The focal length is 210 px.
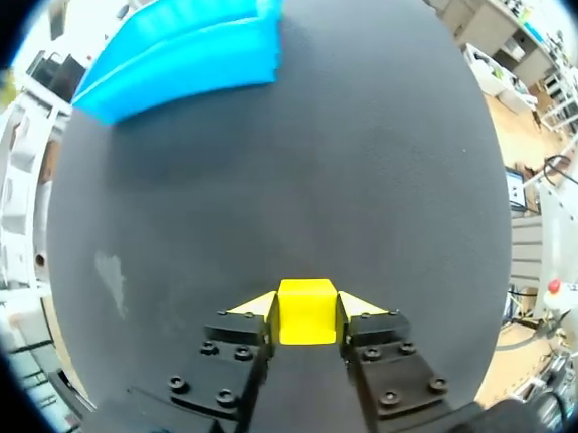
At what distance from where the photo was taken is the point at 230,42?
10.5 centimetres

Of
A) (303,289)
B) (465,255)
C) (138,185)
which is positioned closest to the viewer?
(303,289)

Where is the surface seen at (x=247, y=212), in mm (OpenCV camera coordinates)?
(-30, -3, 152)

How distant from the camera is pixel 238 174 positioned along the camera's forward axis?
15.6 cm

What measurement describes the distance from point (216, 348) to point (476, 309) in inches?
8.65

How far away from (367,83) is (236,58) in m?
0.116

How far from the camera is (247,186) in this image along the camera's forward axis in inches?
6.07

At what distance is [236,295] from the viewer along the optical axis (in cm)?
14.7

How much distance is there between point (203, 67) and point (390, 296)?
0.230 metres

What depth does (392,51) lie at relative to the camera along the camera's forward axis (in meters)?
0.159

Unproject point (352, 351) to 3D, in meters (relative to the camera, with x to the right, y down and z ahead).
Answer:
(0.023, 0.052, 0.067)

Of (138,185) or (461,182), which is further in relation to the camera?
(138,185)

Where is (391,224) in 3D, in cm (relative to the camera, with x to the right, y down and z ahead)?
(7.5, 0.6, 14.3)

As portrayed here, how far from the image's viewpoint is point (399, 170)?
0.481ft

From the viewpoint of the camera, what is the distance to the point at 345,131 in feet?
0.502

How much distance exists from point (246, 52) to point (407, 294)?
21.9 cm

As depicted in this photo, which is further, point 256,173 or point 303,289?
point 256,173

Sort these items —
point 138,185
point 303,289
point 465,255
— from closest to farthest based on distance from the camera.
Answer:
point 303,289
point 465,255
point 138,185

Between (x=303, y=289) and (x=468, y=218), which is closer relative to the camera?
(x=303, y=289)

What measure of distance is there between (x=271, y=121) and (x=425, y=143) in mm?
133

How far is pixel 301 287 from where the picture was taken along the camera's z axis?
11.4cm

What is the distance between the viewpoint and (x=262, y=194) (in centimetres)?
15.3

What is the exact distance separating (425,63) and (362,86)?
4.14 inches
